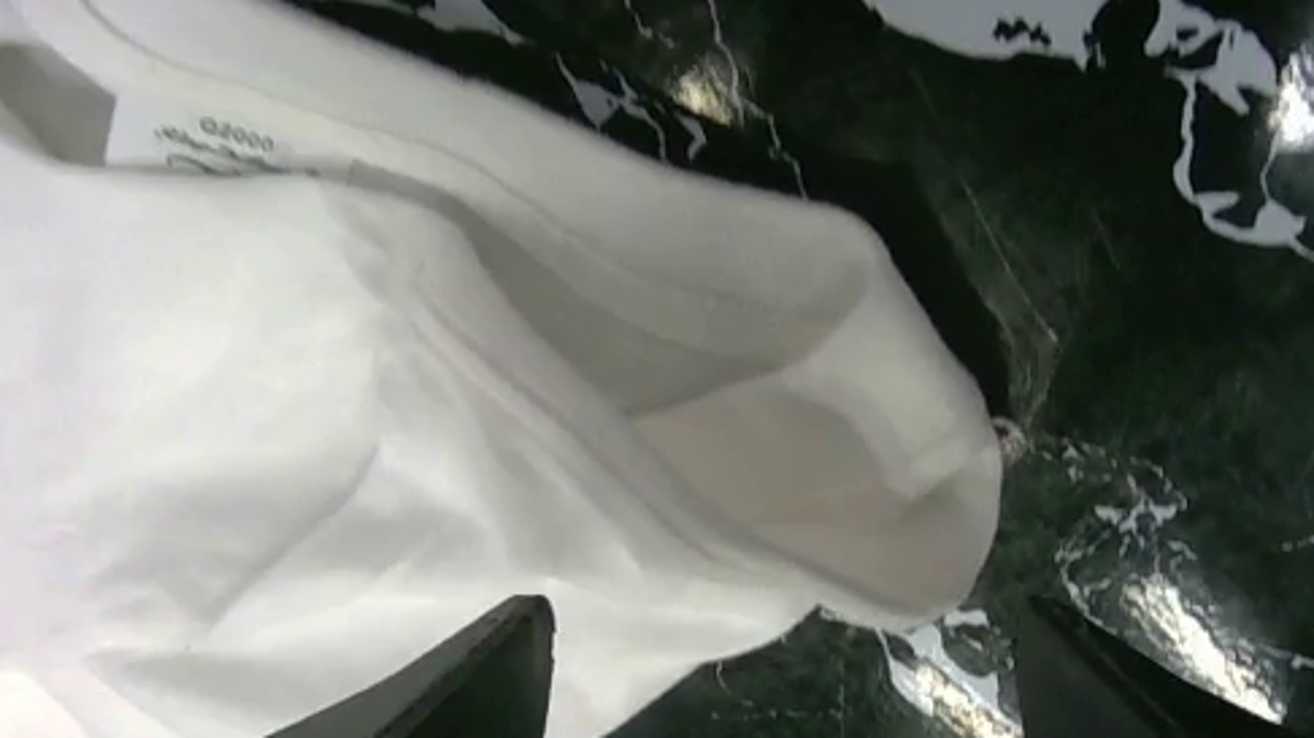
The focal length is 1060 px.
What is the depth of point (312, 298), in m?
0.17
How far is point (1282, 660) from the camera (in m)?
0.18
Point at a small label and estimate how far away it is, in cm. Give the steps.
Location: (152, 136)
Opposite edges: (109, 132), (302, 149)
Apparent span = √((302 - 109)² + (149 - 132)²) = 194 px
Physical span ≈ 2.7 cm
Depth = focal length × physical span / apparent span = 1060 × 2.7 / 194 = 14.8 cm
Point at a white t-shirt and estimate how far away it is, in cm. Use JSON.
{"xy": [431, 360], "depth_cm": 15.6}
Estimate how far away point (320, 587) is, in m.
0.21
